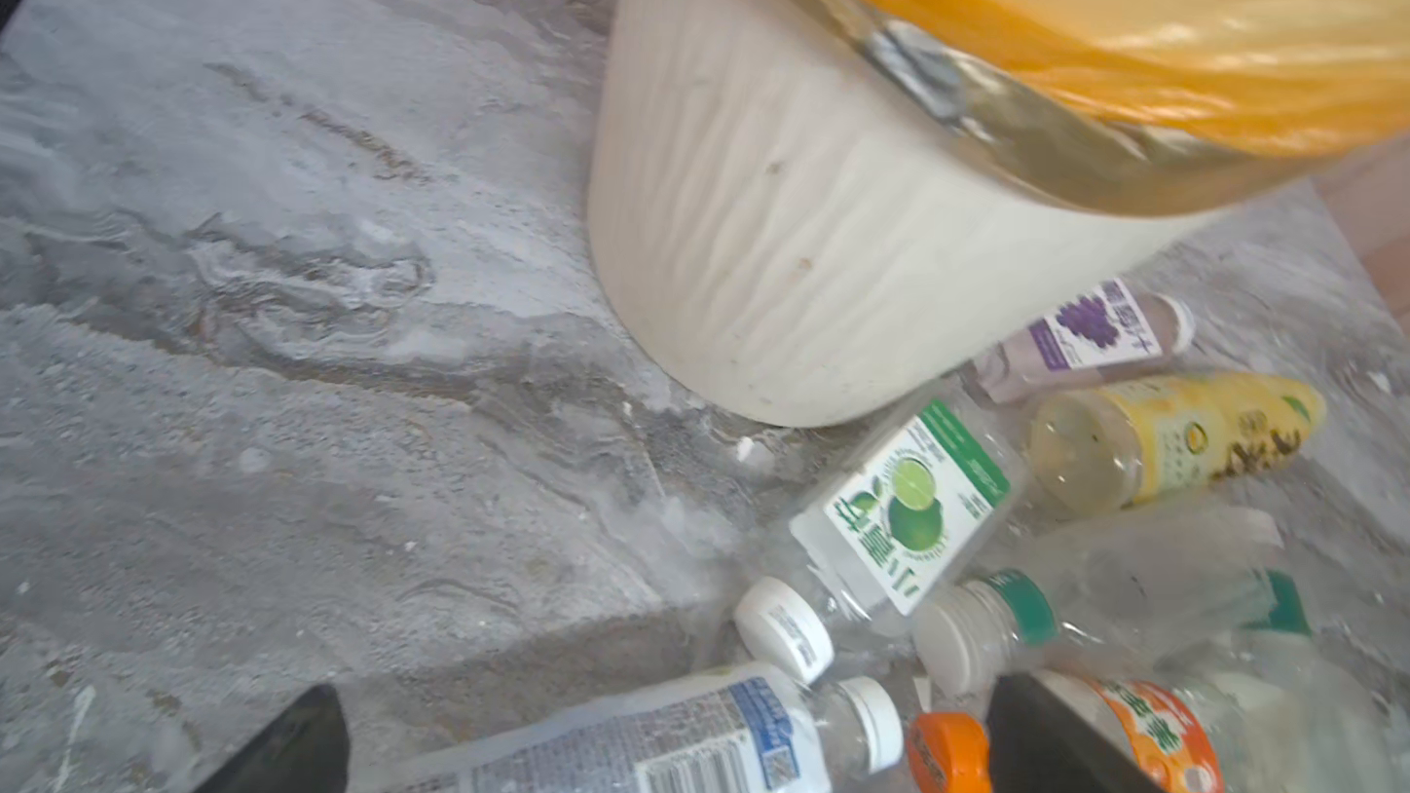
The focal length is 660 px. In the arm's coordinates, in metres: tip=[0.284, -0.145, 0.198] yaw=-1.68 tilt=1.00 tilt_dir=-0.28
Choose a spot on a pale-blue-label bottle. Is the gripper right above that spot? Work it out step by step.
Pale-blue-label bottle: pixel (611, 783)
Spot straight below the gripper: (546, 735)
Offset right in the picture ~ 0.019 m
Offset up in the picture ~ -0.012 m
Picture right, in the arm's axes = (cos(yaw), sin(yaw)) = (cos(-1.68), sin(-1.68)) = (-0.109, -0.994)
Picture up, in the arm's axes = (-sin(yaw), cos(yaw)) = (0.994, -0.109)
Move = offset right * picture right + offset up * picture up = 0.019 * (-0.109, -0.994) + (-0.012) * (0.994, -0.109) = (-0.014, -0.018) m
New position = tip + move = (0.284, -0.145) + (-0.014, -0.018) = (0.270, -0.163) m
Length of the move = sqrt((-0.014)**2 + (-0.018)**2) = 0.023 m
Lined up (within 0.02 m)? 0.023 >= 0.02, so no
